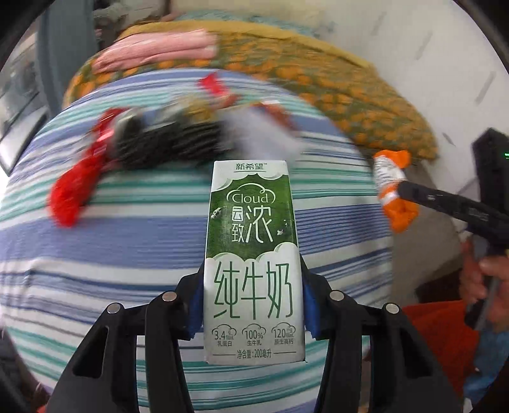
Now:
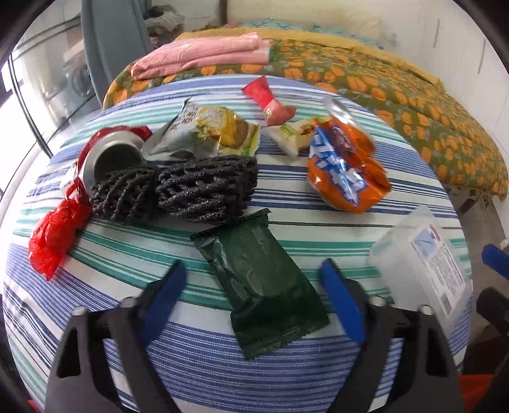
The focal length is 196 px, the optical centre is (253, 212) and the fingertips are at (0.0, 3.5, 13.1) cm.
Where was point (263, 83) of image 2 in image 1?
[216, 77]
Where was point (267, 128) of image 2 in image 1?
[221, 109]
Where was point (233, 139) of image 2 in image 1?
[207, 115]
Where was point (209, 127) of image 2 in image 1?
[194, 107]
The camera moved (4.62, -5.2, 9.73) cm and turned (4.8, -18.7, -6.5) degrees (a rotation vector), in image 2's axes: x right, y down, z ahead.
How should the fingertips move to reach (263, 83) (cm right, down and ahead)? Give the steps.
In image 1: (216, 77)
Lens distortion: too large to triangulate
Depth ~ 22.8 cm
Right of the camera ~ 1.3 cm
Down from the camera ~ -18.1 cm
From the fingertips = (right, down, depth) - fingertips = (1.3, -18.1, 22.8) - (0.0, 3.5, 13.1) = (1.3, -21.6, 9.7) cm
Would the fingertips close on that exact spot? no
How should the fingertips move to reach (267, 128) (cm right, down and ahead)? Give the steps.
In image 1: (221, 109)
Lens distortion: too large to triangulate
Depth ~ 17.1 cm
Right of the camera ~ 1.3 cm
Down from the camera ~ -7.9 cm
From the fingertips = (right, down, depth) - fingertips = (1.3, -7.9, 17.1) - (0.0, 3.5, 13.1) = (1.3, -11.4, 4.0) cm
Would the fingertips close on that exact spot? no
